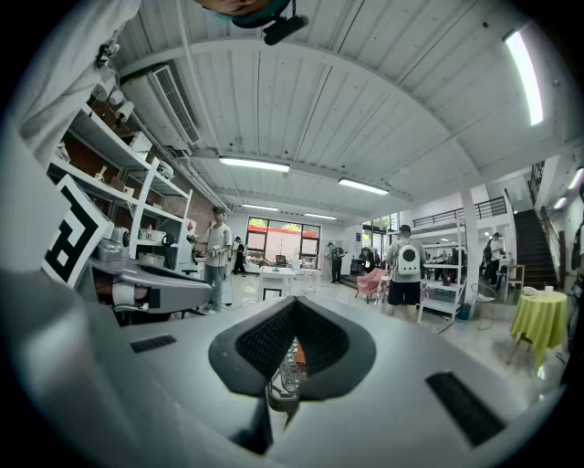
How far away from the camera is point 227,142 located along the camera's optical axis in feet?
7.046

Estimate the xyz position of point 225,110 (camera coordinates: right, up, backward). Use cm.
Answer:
(-100.8, 171.8, -147.4)

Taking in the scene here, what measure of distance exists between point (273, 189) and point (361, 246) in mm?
4140

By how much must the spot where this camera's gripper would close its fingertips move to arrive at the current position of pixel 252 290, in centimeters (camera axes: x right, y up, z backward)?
(-117.4, -158.8, -334.0)

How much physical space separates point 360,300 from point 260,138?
4.281 m

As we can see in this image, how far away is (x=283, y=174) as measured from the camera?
3.131 m

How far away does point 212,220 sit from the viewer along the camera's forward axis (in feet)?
15.267

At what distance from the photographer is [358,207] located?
465.8cm

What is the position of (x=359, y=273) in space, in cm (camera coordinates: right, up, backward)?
(268.8, -187.9, -539.7)

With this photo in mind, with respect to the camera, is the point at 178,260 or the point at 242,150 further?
the point at 242,150

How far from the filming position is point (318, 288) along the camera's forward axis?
4288 millimetres

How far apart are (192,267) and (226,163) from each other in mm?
2411

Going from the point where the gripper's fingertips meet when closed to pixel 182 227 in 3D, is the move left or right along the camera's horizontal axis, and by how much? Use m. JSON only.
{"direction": "left", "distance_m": 1.984}

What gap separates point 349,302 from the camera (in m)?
3.092

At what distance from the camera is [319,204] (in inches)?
185.61

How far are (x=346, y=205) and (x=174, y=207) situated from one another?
16.357 ft

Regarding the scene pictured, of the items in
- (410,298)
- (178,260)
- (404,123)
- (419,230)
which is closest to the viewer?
(404,123)

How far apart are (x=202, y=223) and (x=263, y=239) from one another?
2173 mm

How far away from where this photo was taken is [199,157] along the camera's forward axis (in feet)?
7.376

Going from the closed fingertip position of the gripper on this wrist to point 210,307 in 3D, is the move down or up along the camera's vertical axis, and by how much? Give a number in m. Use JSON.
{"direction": "down", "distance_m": 1.291}

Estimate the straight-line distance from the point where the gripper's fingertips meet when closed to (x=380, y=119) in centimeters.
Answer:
232.9

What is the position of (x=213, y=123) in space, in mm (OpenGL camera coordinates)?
(-1327, 1712, -1699)

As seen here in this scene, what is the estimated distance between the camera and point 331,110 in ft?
4.713

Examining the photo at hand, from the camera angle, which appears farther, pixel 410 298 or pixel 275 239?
pixel 275 239

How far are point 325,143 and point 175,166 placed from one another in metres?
3.032

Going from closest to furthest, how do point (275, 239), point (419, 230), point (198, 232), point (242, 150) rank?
point (242, 150) < point (419, 230) < point (198, 232) < point (275, 239)
